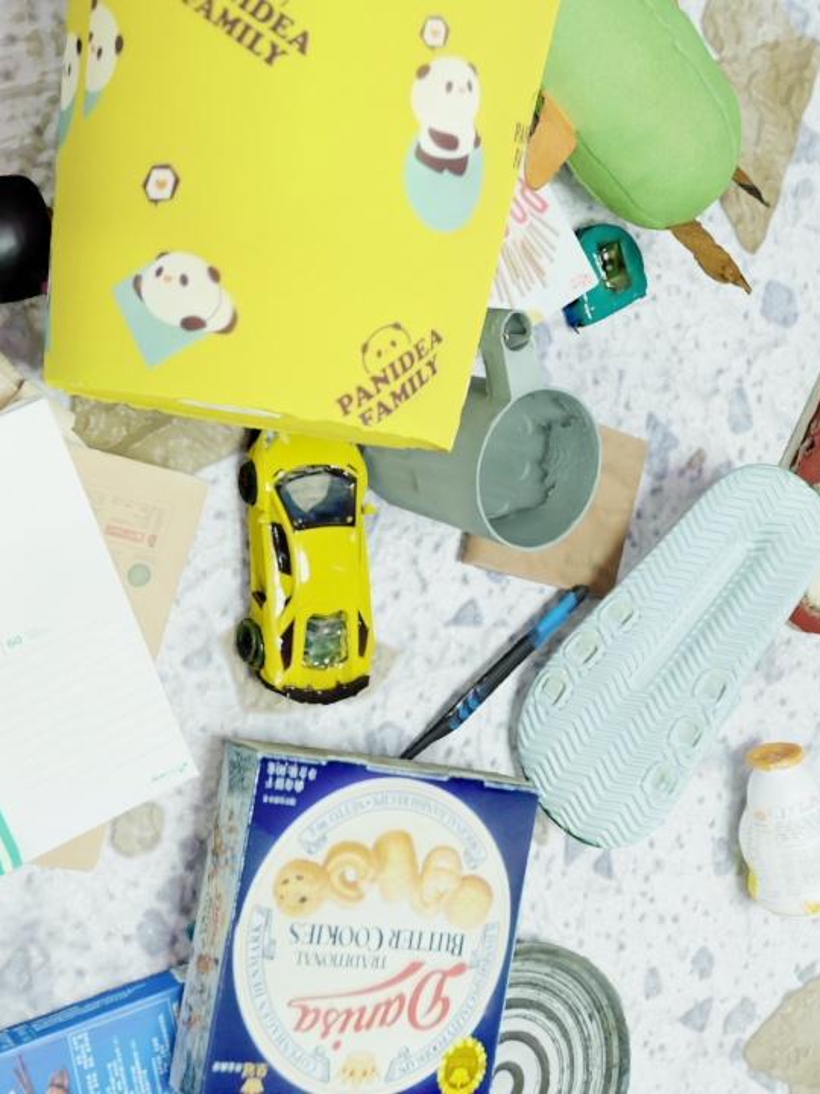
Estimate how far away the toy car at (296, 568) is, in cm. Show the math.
Edges: (303, 435), (300, 702)
Actual size ≈ 14.0 cm
Size in pixels = √((303 - 300)² + (702 - 435)²) = 267 px
Focal length ≈ 1390 px
Distance from the camera = focal length × actual size / size in pixels = 1390 × 14.0 / 267 = 72.9 cm
